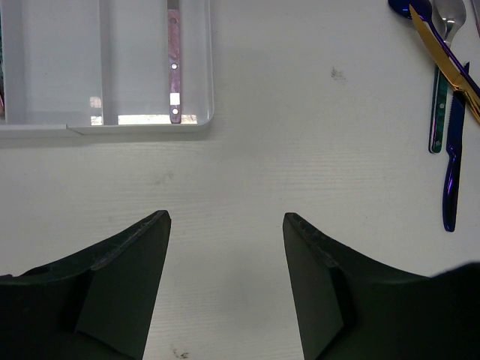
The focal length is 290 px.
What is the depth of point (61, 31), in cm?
28.9
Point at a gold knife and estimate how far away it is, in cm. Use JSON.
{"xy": [442, 60], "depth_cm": 34.5}
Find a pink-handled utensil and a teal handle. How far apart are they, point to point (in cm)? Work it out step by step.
Pink-handled utensil: at (174, 67), depth ≈ 30.6 cm
Teal handle: at (437, 112), depth ≈ 35.1 cm
Difference across the image ≈ 31.0 cm
Depth difference = 35.1 - 30.6 = 4.5 cm
Distance = √(difference across the image² + depth difference²) = √(31.0² + 4.5²) = 31.3 cm
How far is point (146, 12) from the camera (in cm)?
30.2
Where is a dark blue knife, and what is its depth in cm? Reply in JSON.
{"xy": [452, 172], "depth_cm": 35.8}
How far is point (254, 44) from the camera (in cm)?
32.4
